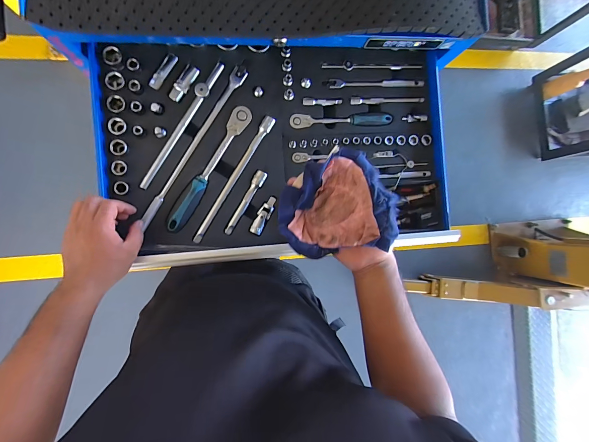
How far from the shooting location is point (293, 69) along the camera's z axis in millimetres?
510

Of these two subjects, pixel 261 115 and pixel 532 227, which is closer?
pixel 261 115

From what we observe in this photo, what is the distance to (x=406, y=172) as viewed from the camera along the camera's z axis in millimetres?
536

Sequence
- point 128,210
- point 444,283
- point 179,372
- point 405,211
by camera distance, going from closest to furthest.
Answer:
point 179,372 < point 128,210 < point 405,211 < point 444,283

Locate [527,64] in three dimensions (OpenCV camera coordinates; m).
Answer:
(1.282, -0.861, 1.565)

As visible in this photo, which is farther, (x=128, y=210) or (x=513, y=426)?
(x=513, y=426)

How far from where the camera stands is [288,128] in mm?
507

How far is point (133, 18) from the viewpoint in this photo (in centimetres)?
39.8

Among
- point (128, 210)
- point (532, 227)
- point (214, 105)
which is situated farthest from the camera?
point (532, 227)

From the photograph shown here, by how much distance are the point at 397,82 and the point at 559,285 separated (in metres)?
1.56

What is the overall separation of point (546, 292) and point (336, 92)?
5.381 ft

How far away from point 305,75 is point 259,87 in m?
0.09

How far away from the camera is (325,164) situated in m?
0.36

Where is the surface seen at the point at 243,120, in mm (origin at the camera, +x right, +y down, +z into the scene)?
(-88, -175, 494)

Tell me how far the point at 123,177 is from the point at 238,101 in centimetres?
22.9

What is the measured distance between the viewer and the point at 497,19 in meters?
1.58

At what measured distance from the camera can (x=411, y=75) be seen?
1.789ft

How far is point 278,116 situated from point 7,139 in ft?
6.41

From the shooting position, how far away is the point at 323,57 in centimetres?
52.9

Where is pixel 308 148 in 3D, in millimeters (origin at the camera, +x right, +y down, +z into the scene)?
(25, -130, 511)

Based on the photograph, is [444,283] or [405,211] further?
[444,283]

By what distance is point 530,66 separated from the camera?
1552 millimetres

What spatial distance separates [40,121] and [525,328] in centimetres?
316.8
